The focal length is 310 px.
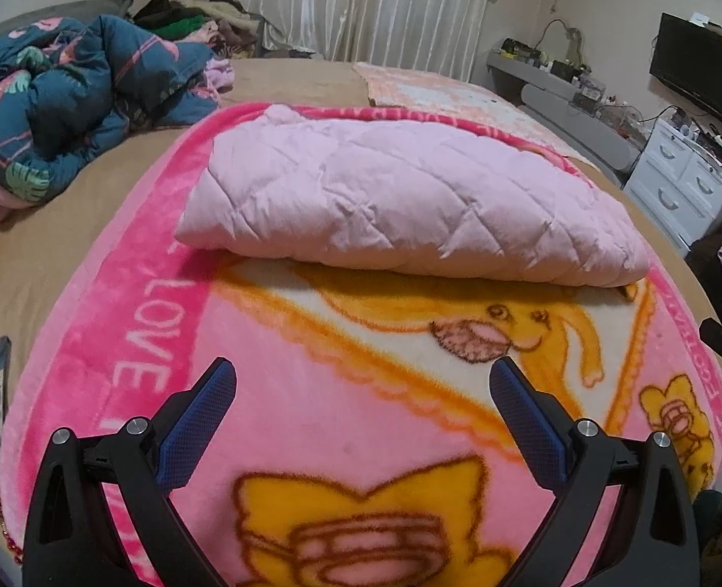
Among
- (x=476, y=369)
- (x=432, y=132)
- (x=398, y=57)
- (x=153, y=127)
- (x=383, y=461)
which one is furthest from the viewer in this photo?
(x=398, y=57)

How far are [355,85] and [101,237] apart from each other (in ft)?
3.04

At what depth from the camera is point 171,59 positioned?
448 mm

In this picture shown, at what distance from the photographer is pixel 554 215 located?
268 millimetres

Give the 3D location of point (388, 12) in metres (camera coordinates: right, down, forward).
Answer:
(0.226, -2.222, 1.727)

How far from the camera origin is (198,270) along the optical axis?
0.28 metres

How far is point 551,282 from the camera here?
0.993ft

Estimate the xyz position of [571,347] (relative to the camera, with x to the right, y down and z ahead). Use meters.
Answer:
(0.218, 0.059, 0.267)

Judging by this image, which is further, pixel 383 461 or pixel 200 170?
pixel 200 170

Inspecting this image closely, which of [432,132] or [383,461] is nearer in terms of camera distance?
[383,461]

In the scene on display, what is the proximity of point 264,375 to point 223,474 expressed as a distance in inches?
3.16

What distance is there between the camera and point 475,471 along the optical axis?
0.18 meters

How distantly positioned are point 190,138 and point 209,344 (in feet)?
1.38

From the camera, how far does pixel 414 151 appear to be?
284 mm

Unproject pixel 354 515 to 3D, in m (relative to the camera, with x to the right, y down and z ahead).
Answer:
(-0.004, 0.136, 0.156)

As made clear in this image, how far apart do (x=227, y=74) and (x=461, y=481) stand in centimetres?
109.2

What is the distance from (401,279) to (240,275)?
0.15 m

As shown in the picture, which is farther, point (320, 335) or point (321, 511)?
point (320, 335)

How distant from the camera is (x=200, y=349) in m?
0.22

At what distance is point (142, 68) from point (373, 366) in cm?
71.9

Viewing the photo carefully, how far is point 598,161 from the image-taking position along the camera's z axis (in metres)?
1.24

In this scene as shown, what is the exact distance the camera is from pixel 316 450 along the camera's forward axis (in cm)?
18.3

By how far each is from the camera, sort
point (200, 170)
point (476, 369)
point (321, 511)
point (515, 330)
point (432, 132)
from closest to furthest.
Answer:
point (321, 511) → point (476, 369) → point (515, 330) → point (432, 132) → point (200, 170)
